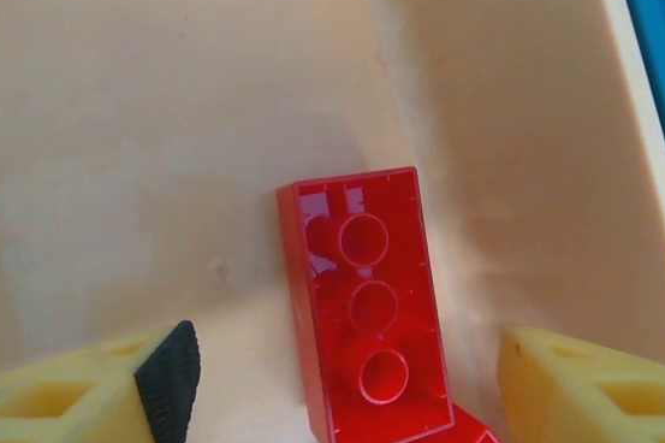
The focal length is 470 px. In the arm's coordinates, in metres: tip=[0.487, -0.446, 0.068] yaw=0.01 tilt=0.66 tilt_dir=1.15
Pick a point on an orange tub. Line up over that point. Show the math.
Orange tub: at (128, 125)
Where the gripper would land: (322, 337)
Offset right in the image ≈ -0.046 m
Offset up in the image ≈ 0.050 m
Image right, in the arm's axes = (cos(yaw), sin(yaw)) = (cos(0.01), sin(0.01)) = (1.000, 0.010)
Image up, in the arm's axes = (-sin(yaw), cos(yaw)) = (-0.010, 1.000)
Move = offset right · image right + offset up · image up = -0.046 · (1.000, 0.010) + 0.050 · (-0.010, 1.000) = (-0.046, 0.050) m
Target = tip + move = (0.487, -0.446) + (-0.046, 0.050) = (0.441, -0.396) m
Length of the move = √((-0.046)² + 0.050²) = 0.068 m
Lined up before moving (within 0.02 m)? 0.068 ≥ 0.02, so no
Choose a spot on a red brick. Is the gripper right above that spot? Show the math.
Red brick: at (368, 307)
Where the gripper would land: (322, 337)
Offset right in the image ≈ 0.009 m
Offset up in the image ≈ 0.007 m
Image right, in the arm's axes = (cos(yaw), sin(yaw)) = (cos(0.01), sin(0.01)) = (1.000, 0.010)
Image up, in the arm's axes = (-sin(yaw), cos(yaw)) = (-0.010, 1.000)
Move = offset right · image right + offset up · image up = 0.009 · (1.000, 0.010) + 0.007 · (-0.010, 1.000) = (0.009, 0.007) m
Target = tip + move = (0.487, -0.446) + (0.009, 0.007) = (0.496, -0.439) m
Length of the move = √(0.009² + 0.007²) = 0.011 m
Lined up (within 0.02 m)? 0.011 < 0.02, so yes
